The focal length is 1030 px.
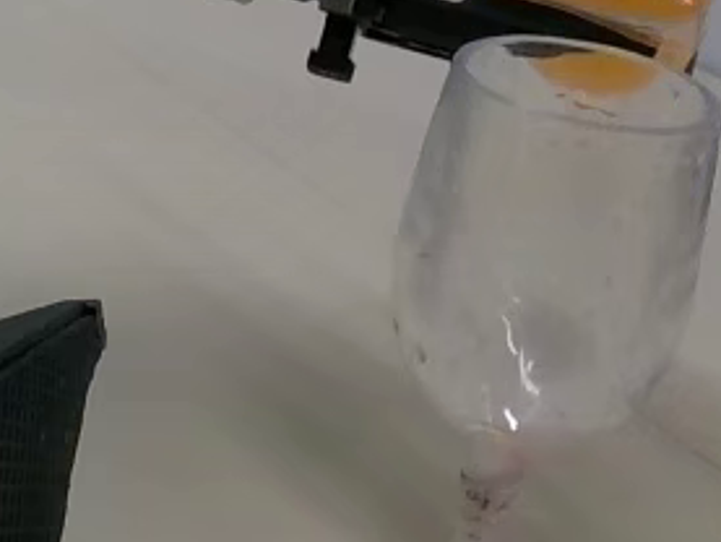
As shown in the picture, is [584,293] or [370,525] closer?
[584,293]

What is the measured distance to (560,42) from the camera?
0.228 metres

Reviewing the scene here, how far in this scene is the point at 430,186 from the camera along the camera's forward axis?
232 mm

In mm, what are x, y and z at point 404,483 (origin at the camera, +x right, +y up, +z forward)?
(15, -73, 357)

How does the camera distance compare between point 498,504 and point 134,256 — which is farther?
point 134,256

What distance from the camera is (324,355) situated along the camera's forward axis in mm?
411

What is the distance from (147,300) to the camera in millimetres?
425

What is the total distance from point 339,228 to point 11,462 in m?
0.418

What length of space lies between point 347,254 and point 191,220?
7.5cm

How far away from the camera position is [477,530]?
291 mm

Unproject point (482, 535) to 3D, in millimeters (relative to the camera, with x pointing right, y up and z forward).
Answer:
(34, -75, 293)

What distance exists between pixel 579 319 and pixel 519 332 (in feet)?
0.043

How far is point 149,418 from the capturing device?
0.366 metres

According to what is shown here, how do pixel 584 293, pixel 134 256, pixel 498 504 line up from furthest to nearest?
pixel 134 256, pixel 498 504, pixel 584 293

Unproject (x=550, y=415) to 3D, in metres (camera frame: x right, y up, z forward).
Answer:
(0.043, -0.033, 0.234)

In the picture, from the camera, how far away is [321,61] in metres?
0.272

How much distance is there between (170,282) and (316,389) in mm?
87

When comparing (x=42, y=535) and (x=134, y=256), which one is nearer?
(x=42, y=535)

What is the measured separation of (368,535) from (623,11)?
0.603ft

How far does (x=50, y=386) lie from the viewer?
88 mm

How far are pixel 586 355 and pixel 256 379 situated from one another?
0.189m

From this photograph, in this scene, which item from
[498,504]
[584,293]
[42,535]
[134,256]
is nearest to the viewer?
[42,535]

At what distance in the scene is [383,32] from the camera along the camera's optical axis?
0.264 meters
